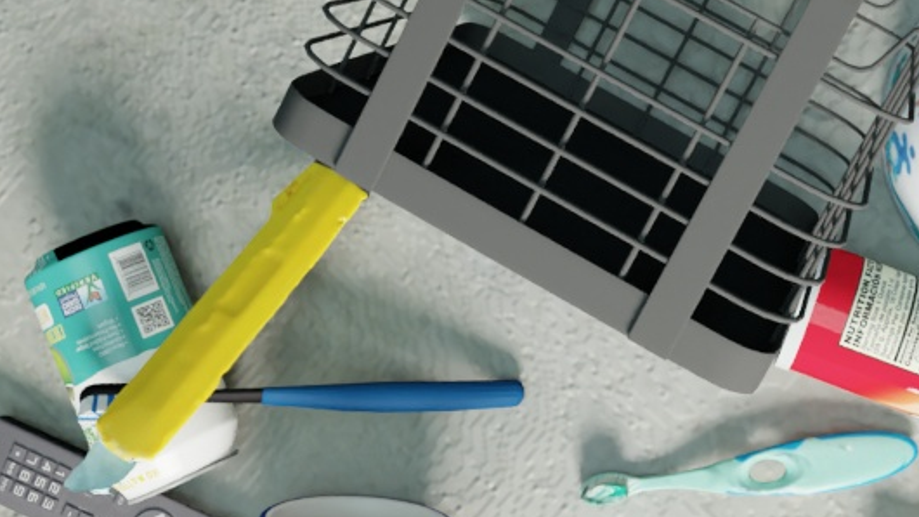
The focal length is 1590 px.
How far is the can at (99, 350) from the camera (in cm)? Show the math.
Edge pixels: (84, 236), (183, 483)
True size ≈ 10.5 cm
Size in pixels = √((183 - 84)² + (483 - 236)²) = 266 px
Distance = focal length · true size / size in pixels = 1590 · 10.5 / 266 = 62.8 cm
